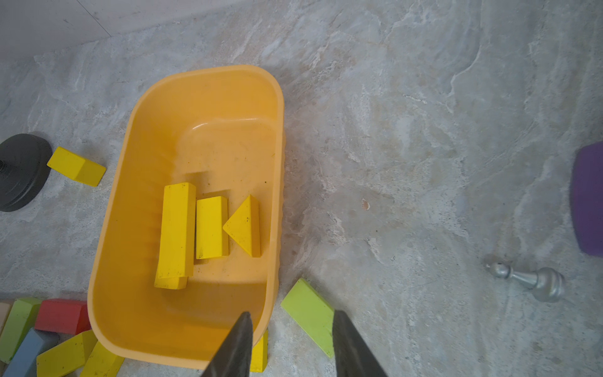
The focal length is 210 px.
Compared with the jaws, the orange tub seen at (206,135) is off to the left.
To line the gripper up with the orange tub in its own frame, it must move 34 mm up.
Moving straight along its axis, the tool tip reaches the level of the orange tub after 214 mm.
